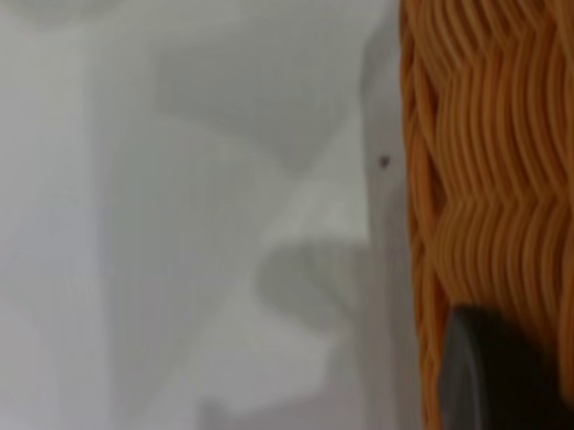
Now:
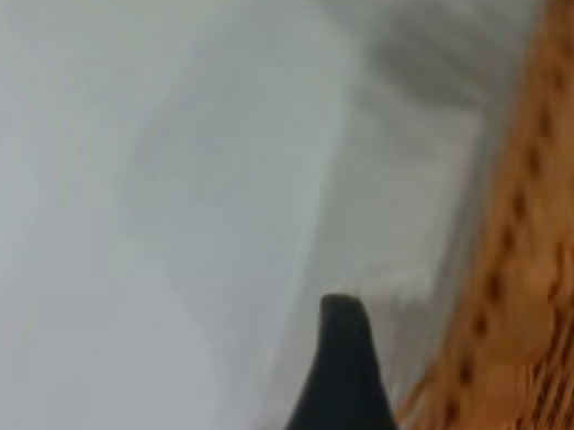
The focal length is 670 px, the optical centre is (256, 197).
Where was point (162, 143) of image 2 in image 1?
out of view
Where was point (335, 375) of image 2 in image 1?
on the gripper
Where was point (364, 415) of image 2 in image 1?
on the gripper
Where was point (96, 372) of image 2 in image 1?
out of view
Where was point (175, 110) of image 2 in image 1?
out of view
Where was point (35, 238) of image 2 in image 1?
out of view
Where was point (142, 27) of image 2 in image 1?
out of view
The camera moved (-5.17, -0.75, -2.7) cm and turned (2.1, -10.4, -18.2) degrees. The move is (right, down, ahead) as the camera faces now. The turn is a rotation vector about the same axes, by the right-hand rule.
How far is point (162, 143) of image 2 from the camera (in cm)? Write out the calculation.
In image 1: out of view, so can't triangulate
Estimated depth ≈ 30.4 cm
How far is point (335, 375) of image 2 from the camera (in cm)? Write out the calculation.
In image 1: it moves with the camera, so can't triangulate
Estimated depth ≈ 9.9 cm
